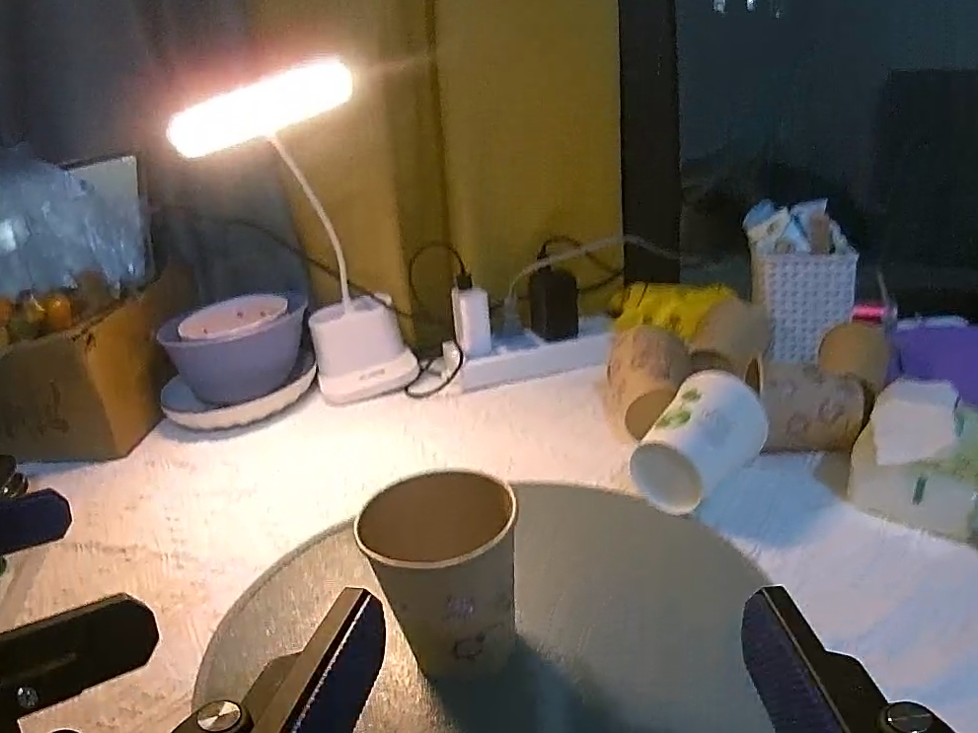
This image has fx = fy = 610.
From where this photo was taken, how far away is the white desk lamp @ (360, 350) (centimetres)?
59.3 centimetres

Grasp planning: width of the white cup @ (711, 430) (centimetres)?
5.6 centimetres

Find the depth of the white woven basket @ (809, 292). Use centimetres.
53.7 centimetres

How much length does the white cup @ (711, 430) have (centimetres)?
10.1 centimetres

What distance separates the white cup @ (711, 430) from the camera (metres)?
0.368 metres

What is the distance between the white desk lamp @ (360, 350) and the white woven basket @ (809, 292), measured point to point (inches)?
17.7 inches

